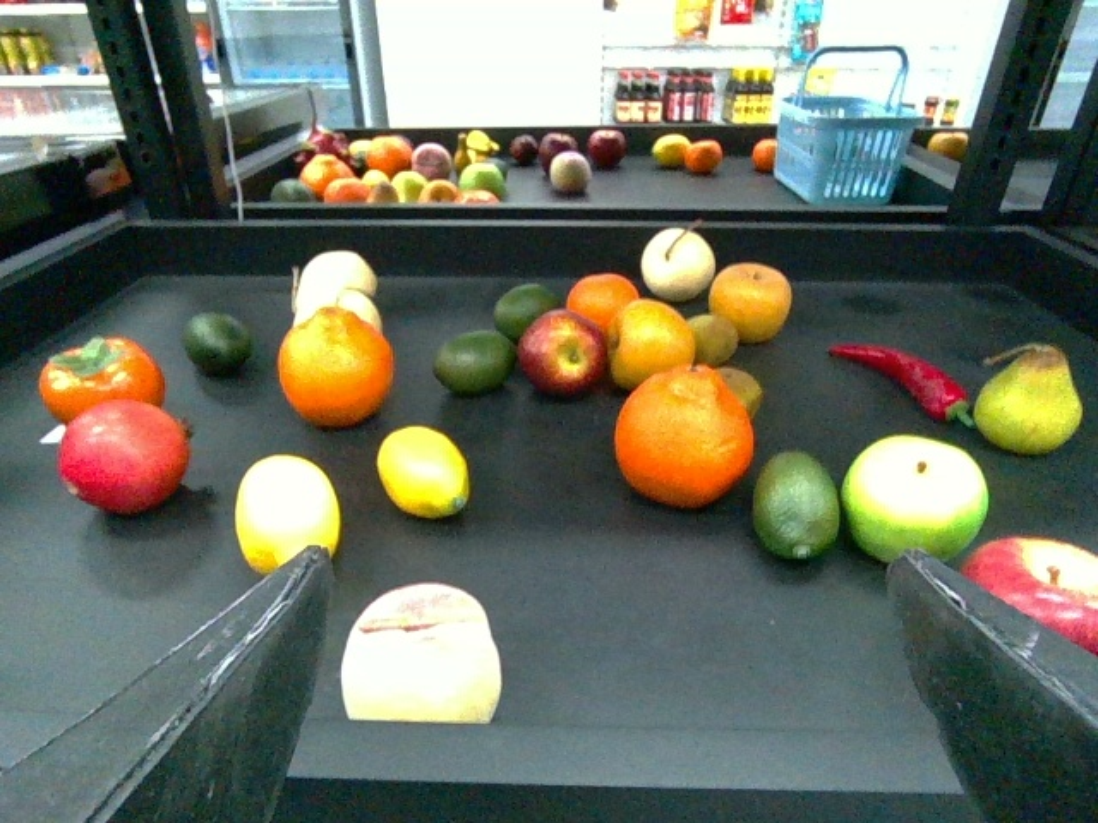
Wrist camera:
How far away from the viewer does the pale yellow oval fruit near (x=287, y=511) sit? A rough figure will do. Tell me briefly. Approximately 44cm.
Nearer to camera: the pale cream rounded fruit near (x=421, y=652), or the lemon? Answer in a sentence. The pale cream rounded fruit is closest.
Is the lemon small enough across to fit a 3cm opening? no
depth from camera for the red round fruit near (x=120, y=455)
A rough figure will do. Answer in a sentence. It's about 48cm away.
